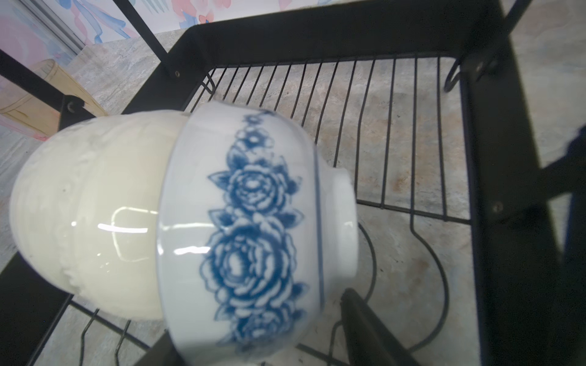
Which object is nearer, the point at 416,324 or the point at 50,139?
the point at 50,139

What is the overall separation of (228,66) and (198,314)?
26.8cm

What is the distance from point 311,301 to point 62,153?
12.1 cm

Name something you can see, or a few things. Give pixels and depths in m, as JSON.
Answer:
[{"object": "blue-patterned bowl", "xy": [250, 222], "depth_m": 0.064}]

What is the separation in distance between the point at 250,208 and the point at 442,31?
0.223 m

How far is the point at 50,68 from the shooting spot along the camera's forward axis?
0.811 ft

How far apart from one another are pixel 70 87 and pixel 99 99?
0.143 m

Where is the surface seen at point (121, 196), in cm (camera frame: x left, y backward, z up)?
(5.7, -7.6, -0.5)

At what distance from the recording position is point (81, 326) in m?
0.186

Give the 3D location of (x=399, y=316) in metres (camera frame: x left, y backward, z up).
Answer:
(-0.078, -0.131, -0.080)

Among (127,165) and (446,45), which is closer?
(127,165)

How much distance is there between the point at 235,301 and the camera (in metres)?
0.063

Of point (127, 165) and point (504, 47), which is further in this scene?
point (504, 47)

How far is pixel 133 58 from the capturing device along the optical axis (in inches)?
16.47

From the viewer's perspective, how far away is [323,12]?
0.186 metres

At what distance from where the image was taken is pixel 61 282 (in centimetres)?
8.8

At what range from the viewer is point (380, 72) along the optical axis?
0.219 meters

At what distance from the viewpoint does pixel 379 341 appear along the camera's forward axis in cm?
6.2
